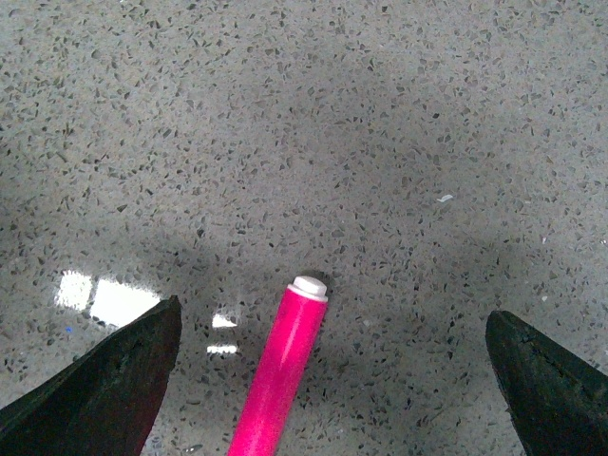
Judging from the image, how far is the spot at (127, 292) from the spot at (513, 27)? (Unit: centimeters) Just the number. 17.6
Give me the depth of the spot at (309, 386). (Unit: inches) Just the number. 5.2
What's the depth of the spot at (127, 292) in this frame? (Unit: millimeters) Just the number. 128
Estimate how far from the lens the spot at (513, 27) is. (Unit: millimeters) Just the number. 147
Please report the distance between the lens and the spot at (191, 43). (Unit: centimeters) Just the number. 13.4
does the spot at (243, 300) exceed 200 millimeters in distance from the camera no
